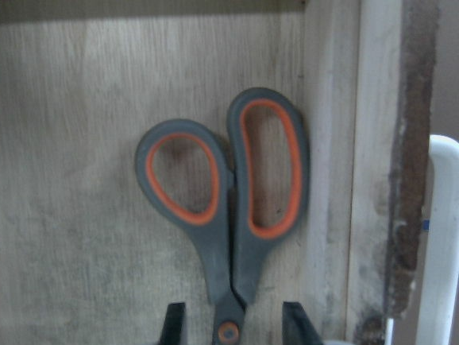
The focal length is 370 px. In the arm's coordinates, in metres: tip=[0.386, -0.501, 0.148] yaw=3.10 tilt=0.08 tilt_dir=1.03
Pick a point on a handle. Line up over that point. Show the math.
Handle: pixel (255, 240)
Going straight down, the gripper lands at: (232, 297)
Offset right in the picture ~ 0.012 m
Offset up in the picture ~ 0.030 m
Picture right, in the arm's axes = (cos(yaw), sin(yaw)) = (cos(3.10), sin(3.10)) = (-0.999, 0.042)
Picture up, in the arm's axes = (-sin(yaw), cos(yaw)) = (-0.042, -0.999)
Move = offset right * picture right + offset up * picture up = 0.012 * (-0.999, 0.042) + 0.030 * (-0.042, -0.999) = (-0.013, -0.029) m
New position = tip + move = (0.386, -0.501) + (-0.013, -0.029) = (0.373, -0.530) m
Distance to move = sqrt((-0.013)**2 + (-0.029)**2) = 0.032 m
Already lined up (within 0.02 m)? 0.032 >= 0.02, so no
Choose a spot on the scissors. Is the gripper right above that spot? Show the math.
Scissors: pixel (232, 269)
Going straight down, the gripper lands at: (232, 297)
Offset right in the picture ~ 0.000 m
Offset up in the picture ~ 0.014 m
Picture right, in the arm's axes = (cos(yaw), sin(yaw)) = (cos(3.10), sin(3.10)) = (-0.999, 0.042)
Picture up, in the arm's axes = (-sin(yaw), cos(yaw)) = (-0.042, -0.999)
Move = offset right * picture right + offset up * picture up = 0.000 * (-0.999, 0.042) + 0.014 * (-0.042, -0.999) = (-0.001, -0.014) m
New position = tip + move = (0.386, -0.501) + (-0.001, -0.014) = (0.385, -0.515) m
Distance to move = sqrt((-0.001)**2 + (-0.014)**2) = 0.014 m
Lined up (within 0.02 m)? 0.014 < 0.02, so yes
